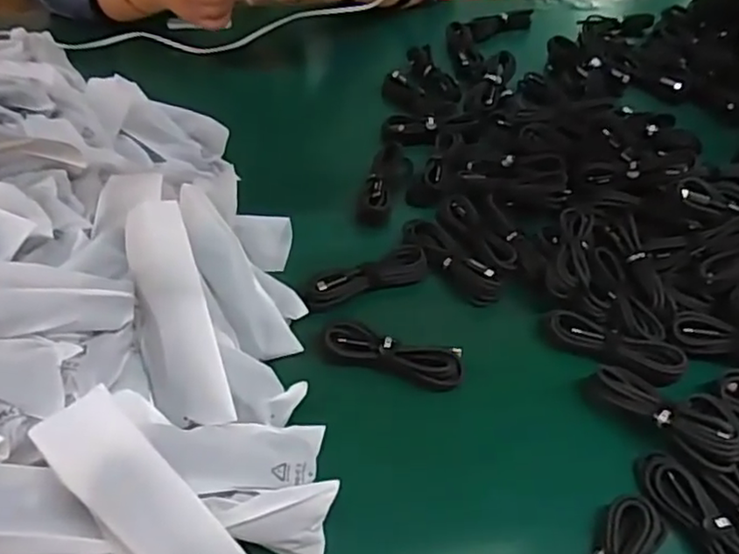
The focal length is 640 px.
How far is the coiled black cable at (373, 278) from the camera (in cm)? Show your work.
Endpoints: (303, 294), (426, 258)
Real size ≈ 11.3 cm
Apparent size = sqrt((426 - 303)^2 + (294 - 258)^2) = 128 px
Depth = focal length * real size / apparent size = 640 * 11.3 / 128 = 56.5 cm
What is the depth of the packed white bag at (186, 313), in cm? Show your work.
Endpoints: (142, 202), (201, 425)
Real size ≈ 15.9 cm
Apparent size = sqrt((201 - 142)^2 + (425 - 202)^2) = 231 px
Depth = focal length * real size / apparent size = 640 * 15.9 / 231 = 44.1 cm
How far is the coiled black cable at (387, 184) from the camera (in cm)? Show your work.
Endpoints: (402, 147), (361, 223)
Real size ≈ 9.0 cm
Apparent size = sqrt((402 - 361)^2 + (223 - 147)^2) = 86 px
Depth = focal length * real size / apparent size = 640 * 9.0 / 86 = 67.0 cm
